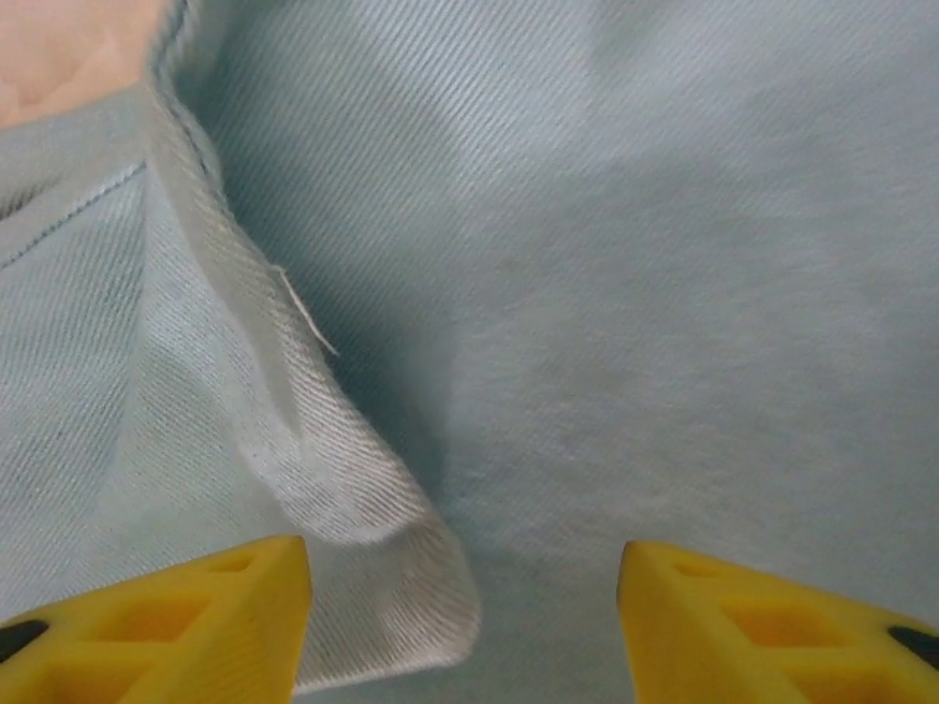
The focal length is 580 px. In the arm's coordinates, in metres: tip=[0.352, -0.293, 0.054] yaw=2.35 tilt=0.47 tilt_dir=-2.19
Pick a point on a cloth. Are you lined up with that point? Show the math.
Cloth: pixel (660, 294)
Spot straight below the gripper: (476, 520)
Gap right in the picture ≈ 0.038 m
Gap up in the picture ≈ 0.048 m
Picture right, in the arm's axes = (cos(yaw), sin(yaw)) = (cos(2.35), sin(2.35)) = (-0.703, 0.711)
Picture up, in the arm's axes = (-sin(yaw), cos(yaw)) = (-0.711, -0.703)
Move = gap right · picture right + gap up · picture up = 0.038 · (-0.703, 0.711) + 0.048 · (-0.711, -0.703) = (-0.061, -0.007) m
New position = tip + move = (0.352, -0.293) + (-0.061, -0.007) = (0.291, -0.300) m
Distance to move = √((-0.061)² + (-0.007)²) = 0.061 m
Lined up (within 0.02 m)? 0.061 ≥ 0.02, so no
